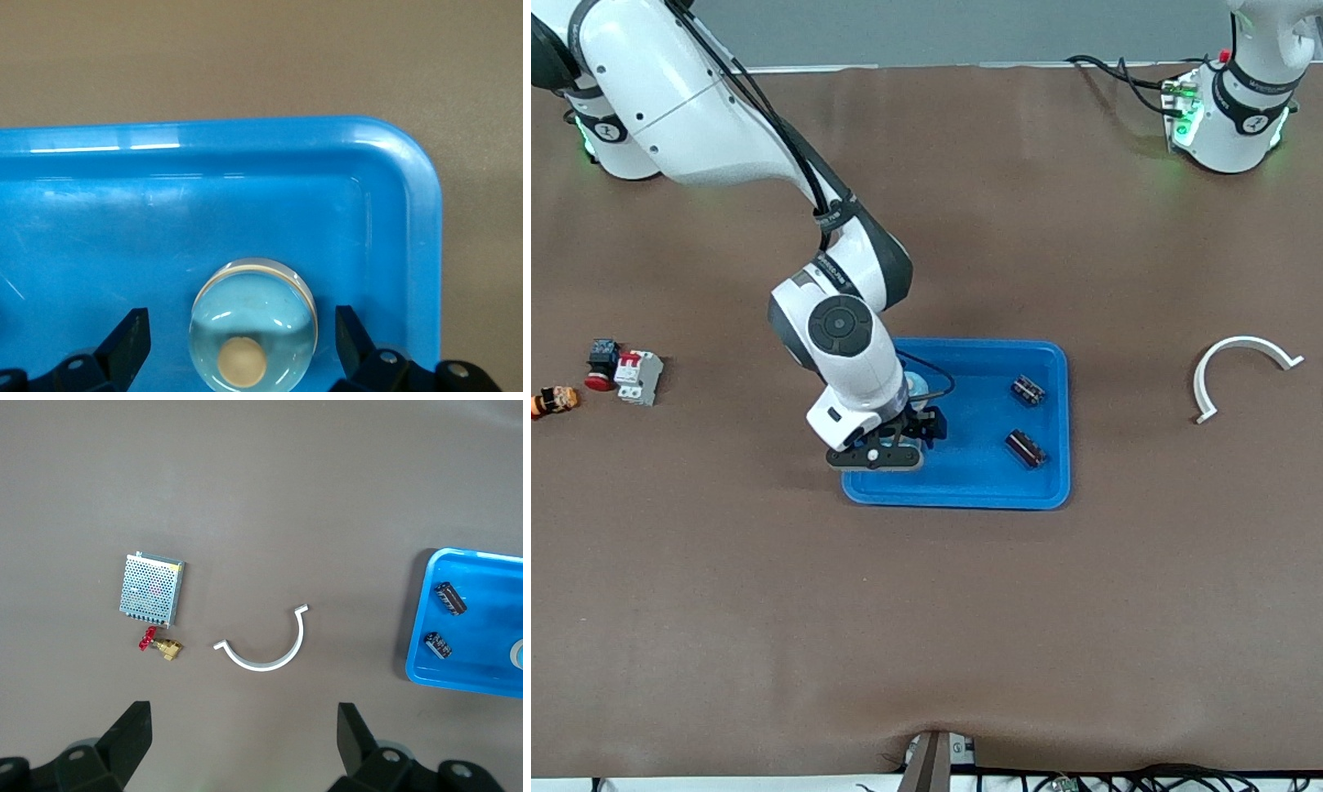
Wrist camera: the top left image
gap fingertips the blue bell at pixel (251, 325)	34 mm
